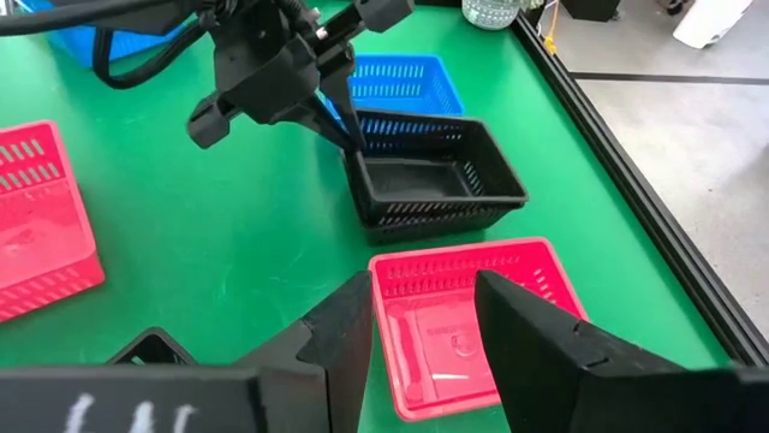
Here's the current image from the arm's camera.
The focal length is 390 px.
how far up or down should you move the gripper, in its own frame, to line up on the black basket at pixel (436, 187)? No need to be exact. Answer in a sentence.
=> The gripper should go 55 millimeters down.
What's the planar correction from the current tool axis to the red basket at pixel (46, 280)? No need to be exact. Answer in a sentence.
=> Move the gripper 243 millimeters to the left and 75 millimeters down.
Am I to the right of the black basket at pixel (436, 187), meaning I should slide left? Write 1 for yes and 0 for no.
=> 0
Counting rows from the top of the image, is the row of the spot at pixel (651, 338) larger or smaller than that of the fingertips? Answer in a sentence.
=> The row number is larger for the spot at pixel (651, 338).
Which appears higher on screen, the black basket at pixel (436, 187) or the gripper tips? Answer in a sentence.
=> In the frame, the black basket at pixel (436, 187) appears higher than the gripper tips.
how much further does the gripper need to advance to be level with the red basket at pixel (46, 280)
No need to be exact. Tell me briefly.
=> 135 millimeters ahead.
